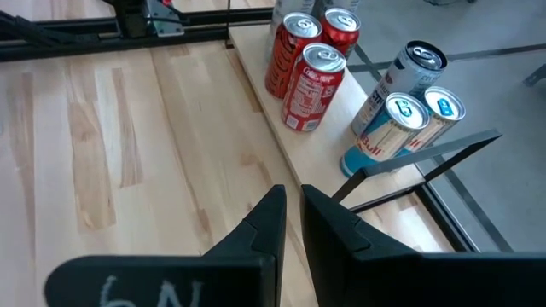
### How far does the camera sit from the spot at (353, 202)?
Looking through the camera, the spot at (353, 202) is about 38.6 centimeters away.

### Give me the range from the camera to the spot at (519, 66).
The range from the camera to the spot at (519, 66) is 235.3 centimeters.

### Can you tell how far the spot at (18, 159) is from the camera?
The spot at (18, 159) is at a depth of 37.4 centimeters.

### Please verify whether the lens is less than 70 centimeters from the spot at (298, 32). (yes/no)
yes

### In this picture, how far from the camera is the spot at (443, 221)?
The camera sees the spot at (443, 221) at a depth of 43.7 centimeters.

### Looking at this photo, what's the depth of the spot at (175, 130)?
From the viewpoint of this photo, the spot at (175, 130) is 44.6 centimeters away.

### Estimate how far from the lens the spot at (467, 25) is.
Seen from the camera, the spot at (467, 25) lies at a depth of 260.7 centimeters.

